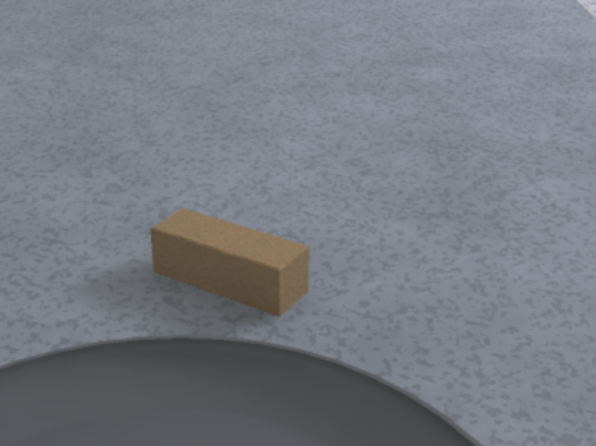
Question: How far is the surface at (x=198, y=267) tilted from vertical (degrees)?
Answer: 0

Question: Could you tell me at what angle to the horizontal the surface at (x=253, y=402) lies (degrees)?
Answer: 20

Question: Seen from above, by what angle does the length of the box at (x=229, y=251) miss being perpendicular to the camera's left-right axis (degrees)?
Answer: 59

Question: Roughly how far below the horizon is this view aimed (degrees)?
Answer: 28

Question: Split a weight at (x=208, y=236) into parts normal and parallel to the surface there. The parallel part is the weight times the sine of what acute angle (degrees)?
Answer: 1

